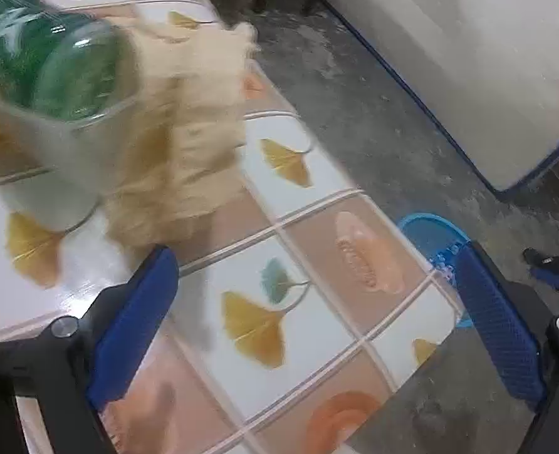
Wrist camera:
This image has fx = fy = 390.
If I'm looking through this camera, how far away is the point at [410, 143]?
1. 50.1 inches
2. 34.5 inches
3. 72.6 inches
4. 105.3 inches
1
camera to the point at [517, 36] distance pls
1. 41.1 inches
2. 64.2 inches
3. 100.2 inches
1
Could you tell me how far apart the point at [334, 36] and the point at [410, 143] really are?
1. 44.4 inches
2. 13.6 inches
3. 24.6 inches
3
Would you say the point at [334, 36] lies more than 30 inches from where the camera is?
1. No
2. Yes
2
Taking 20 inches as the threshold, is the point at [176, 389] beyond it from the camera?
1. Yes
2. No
2
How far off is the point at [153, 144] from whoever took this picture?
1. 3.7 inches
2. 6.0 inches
2
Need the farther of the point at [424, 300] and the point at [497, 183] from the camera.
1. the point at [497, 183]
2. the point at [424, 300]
1
